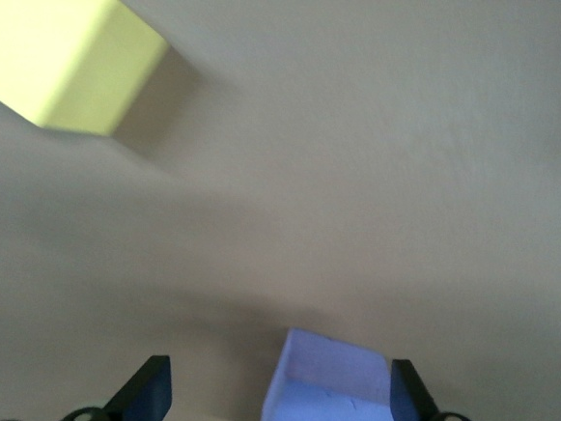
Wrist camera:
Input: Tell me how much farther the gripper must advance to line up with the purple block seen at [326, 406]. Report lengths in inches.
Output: Approximately 0.6 inches
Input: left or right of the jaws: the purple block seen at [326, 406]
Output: Right
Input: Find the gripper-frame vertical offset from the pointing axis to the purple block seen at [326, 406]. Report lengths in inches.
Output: 0.9 inches down
